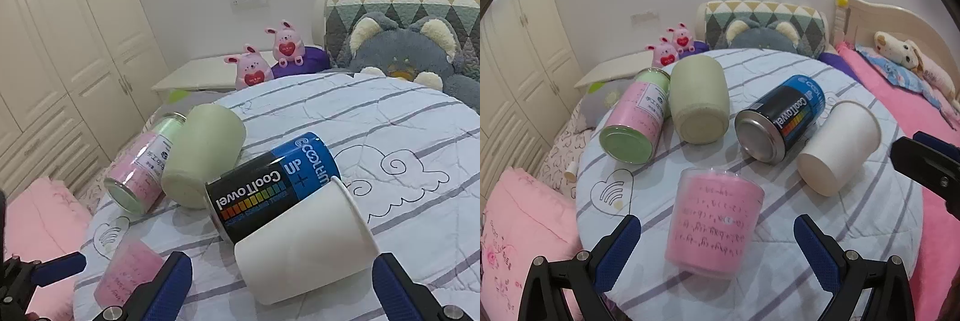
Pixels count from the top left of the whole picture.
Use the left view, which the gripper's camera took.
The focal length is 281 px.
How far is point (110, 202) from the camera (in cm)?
34.9
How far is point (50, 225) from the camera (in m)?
0.699
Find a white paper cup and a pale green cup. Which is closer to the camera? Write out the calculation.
White paper cup: at (306, 247), depth ≈ 17.1 cm
Pale green cup: at (204, 163), depth ≈ 27.4 cm
Compare the depths: 17.1 < 27.4
Closer to the camera: white paper cup
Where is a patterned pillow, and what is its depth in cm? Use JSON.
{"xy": [413, 8], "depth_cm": 75.2}
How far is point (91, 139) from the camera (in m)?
1.561
